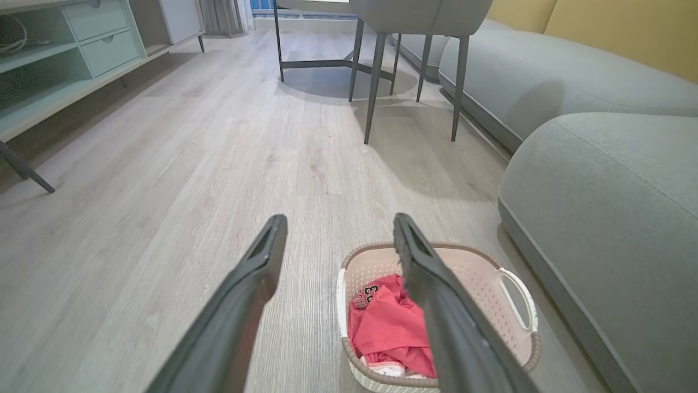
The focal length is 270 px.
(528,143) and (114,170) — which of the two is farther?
(114,170)

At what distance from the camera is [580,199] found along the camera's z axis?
461mm

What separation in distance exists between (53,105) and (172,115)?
1.365 feet

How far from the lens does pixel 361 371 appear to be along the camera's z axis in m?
0.350

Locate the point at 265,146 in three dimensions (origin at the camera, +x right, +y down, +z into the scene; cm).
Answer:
(-32.6, -16.2, 106.7)

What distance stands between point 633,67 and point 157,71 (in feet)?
8.104

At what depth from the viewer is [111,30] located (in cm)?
119.3

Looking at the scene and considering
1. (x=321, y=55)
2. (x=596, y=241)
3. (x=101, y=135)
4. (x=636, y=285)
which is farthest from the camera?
(x=321, y=55)

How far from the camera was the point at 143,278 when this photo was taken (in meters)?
0.602

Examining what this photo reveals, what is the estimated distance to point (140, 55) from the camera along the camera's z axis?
1394mm

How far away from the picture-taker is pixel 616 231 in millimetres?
400

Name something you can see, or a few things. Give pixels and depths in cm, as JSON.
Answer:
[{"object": "pale green cabinet", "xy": [71, 60], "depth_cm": 105.3}]

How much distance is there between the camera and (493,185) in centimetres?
89.8

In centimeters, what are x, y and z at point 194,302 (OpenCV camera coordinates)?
(-32.7, 25.0, 56.1)

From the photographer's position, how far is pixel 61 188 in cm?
83.5

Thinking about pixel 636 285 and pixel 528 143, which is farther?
pixel 528 143

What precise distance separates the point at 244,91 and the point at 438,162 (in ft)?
3.816

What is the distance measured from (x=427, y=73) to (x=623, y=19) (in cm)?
94.9
